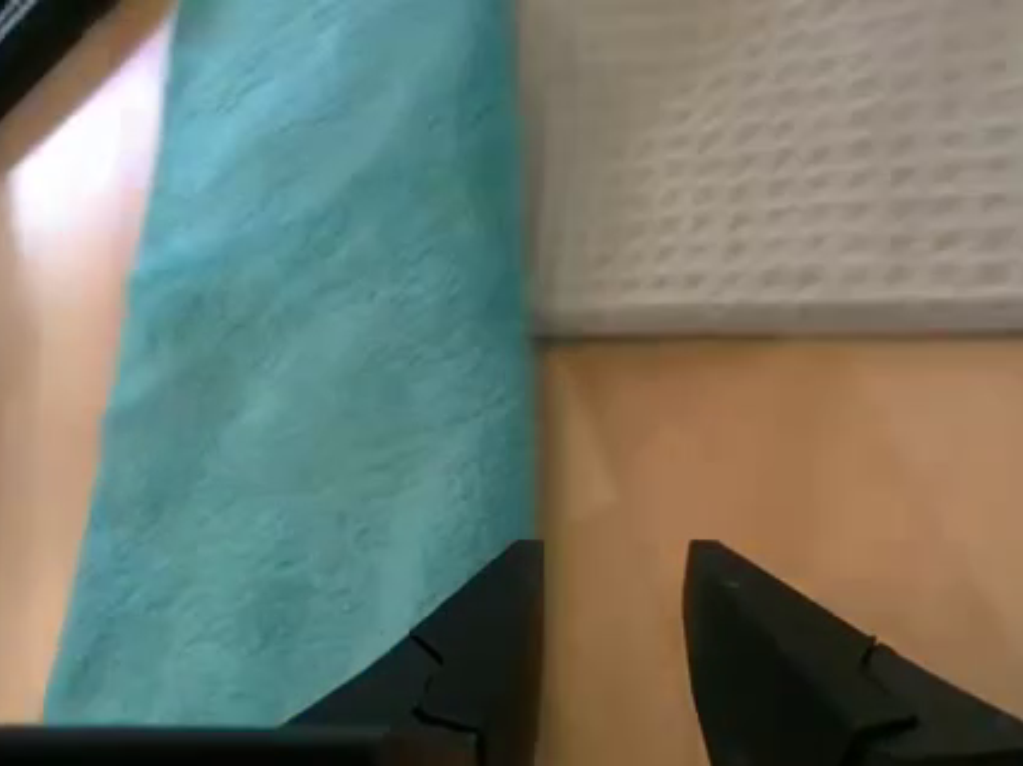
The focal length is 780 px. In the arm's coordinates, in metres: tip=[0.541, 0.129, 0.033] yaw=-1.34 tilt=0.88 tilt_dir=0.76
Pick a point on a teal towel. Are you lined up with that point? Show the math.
Teal towel: pixel (328, 413)
Where the gripper would land if it went straight down: (707, 610)
Gap right in the picture: about -0.091 m
Gap up in the picture: about 0.054 m
Picture right, in the arm's axes = (cos(yaw), sin(yaw)) = (cos(-1.34), sin(-1.34)) = (0.229, -0.973)
Picture up, in the arm's axes = (-sin(yaw), cos(yaw)) = (0.973, 0.229)
Move = gap right * picture right + gap up * picture up = -0.091 * (0.229, -0.973) + 0.054 * (0.973, 0.229) = (0.032, 0.101) m
New position = tip + move = (0.541, 0.129) + (0.032, 0.101) = (0.573, 0.230) m
Length of the move = sqrt(0.032^2 + 0.101^2) = 0.106 m
Lined up (within 0.02 m)? 0.106 >= 0.02, so no
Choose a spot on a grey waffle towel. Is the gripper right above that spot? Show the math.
Grey waffle towel: pixel (906, 167)
Where the gripper would land if it went straight down: (707, 610)
Gap right in the picture: about 0.044 m
Gap up in the picture: about 0.075 m
Picture right, in the arm's axes = (cos(yaw), sin(yaw)) = (cos(-1.34), sin(-1.34)) = (0.229, -0.973)
Picture up, in the arm's axes = (-sin(yaw), cos(yaw)) = (0.973, 0.229)
Move = gap right * picture right + gap up * picture up = 0.044 * (0.229, -0.973) + 0.075 * (0.973, 0.229) = (0.083, -0.026) m
New position = tip + move = (0.541, 0.129) + (0.083, -0.026) = (0.624, 0.103) m
Length of the move = sqrt(0.083^2 + (-0.026)^2) = 0.087 m
Lined up (within 0.02 m)? 0.087 >= 0.02, so no
